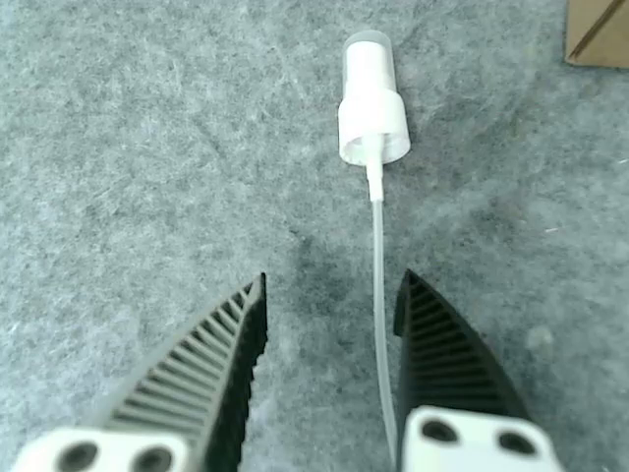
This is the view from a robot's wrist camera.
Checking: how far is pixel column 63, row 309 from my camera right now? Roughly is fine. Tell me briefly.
Roughly 0.17 m from the viewpoint.

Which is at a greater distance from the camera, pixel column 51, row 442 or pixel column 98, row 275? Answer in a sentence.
Pixel column 98, row 275 is the farther one.

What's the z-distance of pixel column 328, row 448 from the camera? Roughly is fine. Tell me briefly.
0.15 m or so.

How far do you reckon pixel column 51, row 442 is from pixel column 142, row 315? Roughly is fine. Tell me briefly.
Somewhere around 0.10 m.

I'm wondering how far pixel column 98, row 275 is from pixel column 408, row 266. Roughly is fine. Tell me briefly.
Approximately 0.12 m.

